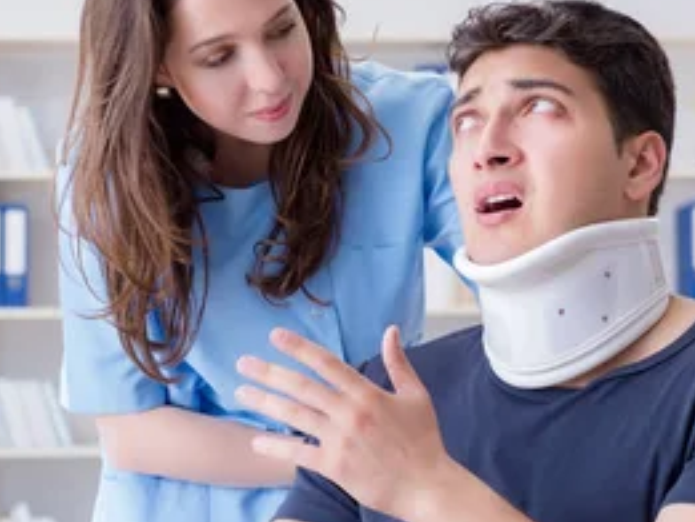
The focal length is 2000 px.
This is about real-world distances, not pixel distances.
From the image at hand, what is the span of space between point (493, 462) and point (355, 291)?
0.47 m

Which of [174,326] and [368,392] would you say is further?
[174,326]

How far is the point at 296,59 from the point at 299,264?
0.23m

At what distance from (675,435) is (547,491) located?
0.36 feet

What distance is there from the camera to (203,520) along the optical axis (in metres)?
2.02

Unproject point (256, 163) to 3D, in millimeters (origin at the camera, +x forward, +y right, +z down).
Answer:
(1990, -90, -96)

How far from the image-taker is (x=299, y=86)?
1850mm

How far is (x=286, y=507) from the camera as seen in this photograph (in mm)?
1728

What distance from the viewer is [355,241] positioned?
2012 millimetres

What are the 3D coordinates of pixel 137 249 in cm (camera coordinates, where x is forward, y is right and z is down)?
(190, -20, -1)

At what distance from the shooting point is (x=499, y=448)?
159 cm

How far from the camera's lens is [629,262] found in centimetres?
162

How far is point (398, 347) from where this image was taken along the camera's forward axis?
1423 millimetres

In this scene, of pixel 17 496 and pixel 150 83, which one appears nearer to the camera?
pixel 150 83

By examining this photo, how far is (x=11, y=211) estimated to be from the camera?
4997mm

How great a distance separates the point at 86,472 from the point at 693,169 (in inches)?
69.8

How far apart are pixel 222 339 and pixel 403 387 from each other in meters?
0.62

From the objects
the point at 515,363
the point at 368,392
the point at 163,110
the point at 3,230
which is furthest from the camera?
the point at 3,230

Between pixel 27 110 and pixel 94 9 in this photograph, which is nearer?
pixel 94 9

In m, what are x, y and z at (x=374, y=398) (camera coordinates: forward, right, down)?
(1.36, 0.02, 0.09)

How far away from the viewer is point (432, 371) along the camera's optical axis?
5.64 feet

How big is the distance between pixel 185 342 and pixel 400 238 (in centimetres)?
24

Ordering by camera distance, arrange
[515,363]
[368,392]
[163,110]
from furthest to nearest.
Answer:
[163,110]
[515,363]
[368,392]
